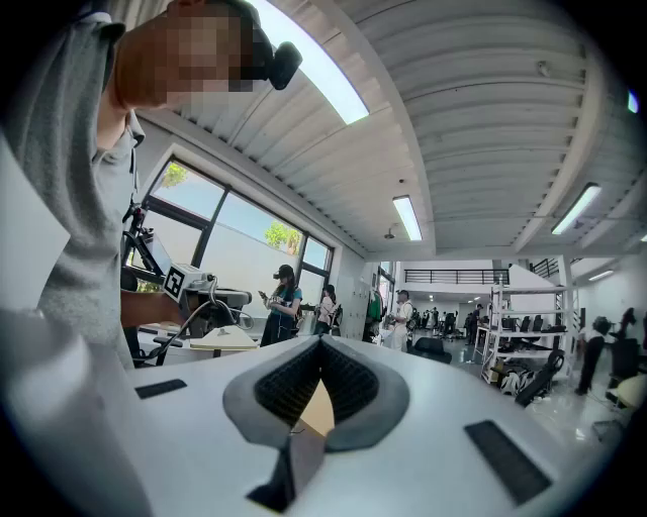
Measure the surface at [336, 289] to the surface at [401, 309], straight line. Use meters.
1.42
What's the camera depth reading for the surface at [343, 248]? Use meters.
3.61
Estimate depth: the surface at [314, 189]. Use meters.
2.26
